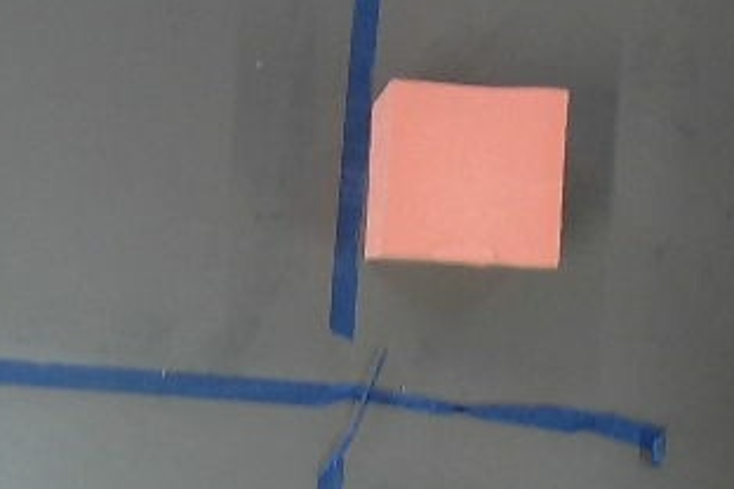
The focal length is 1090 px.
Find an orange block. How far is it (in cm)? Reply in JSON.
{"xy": [466, 158], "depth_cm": 37.1}
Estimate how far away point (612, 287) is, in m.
0.438
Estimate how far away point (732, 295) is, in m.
0.440
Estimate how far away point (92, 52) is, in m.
0.420
